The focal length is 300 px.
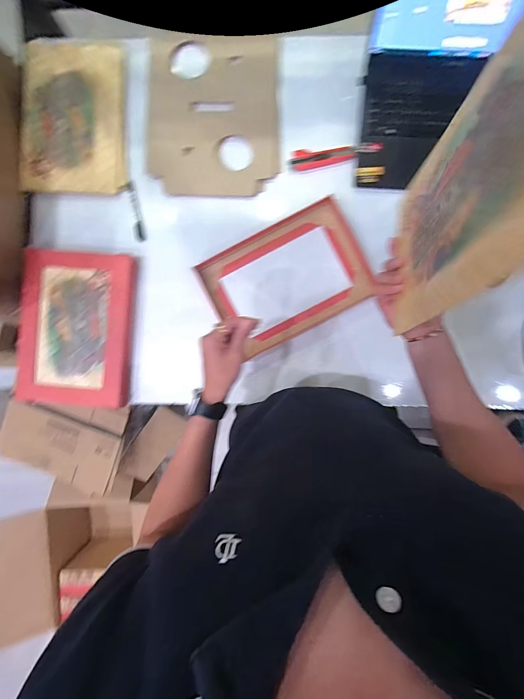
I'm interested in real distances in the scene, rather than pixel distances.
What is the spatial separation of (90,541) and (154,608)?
4.973 ft

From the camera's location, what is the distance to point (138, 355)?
0.666m

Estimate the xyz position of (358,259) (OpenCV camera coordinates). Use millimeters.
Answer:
(204, -190, 643)

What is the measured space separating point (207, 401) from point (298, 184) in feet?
1.625

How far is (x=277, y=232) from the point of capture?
647 mm

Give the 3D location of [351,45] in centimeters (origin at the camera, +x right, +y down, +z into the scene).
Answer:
(19.5, -66.1, 65.9)

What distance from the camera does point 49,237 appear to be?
0.651 meters

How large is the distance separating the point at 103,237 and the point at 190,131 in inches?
11.54

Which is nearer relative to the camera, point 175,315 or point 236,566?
point 236,566

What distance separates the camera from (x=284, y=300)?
0.659 metres

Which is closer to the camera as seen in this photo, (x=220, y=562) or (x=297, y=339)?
(x=220, y=562)

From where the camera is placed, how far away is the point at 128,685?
16.9 cm

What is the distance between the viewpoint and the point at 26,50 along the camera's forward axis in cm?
64.9

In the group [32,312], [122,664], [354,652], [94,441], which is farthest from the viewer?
[94,441]

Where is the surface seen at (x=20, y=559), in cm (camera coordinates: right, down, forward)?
(-92.2, 80.0, 115.6)

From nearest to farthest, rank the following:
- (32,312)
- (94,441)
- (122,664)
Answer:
(122,664), (32,312), (94,441)

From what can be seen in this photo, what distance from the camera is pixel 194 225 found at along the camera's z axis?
0.667 m

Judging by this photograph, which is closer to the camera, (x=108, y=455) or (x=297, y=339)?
(x=297, y=339)

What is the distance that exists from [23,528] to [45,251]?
1.110 meters

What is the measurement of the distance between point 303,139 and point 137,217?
459 millimetres

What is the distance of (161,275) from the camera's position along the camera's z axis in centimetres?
67.3

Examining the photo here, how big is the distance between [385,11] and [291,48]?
0.192m

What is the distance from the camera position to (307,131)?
75.2 cm
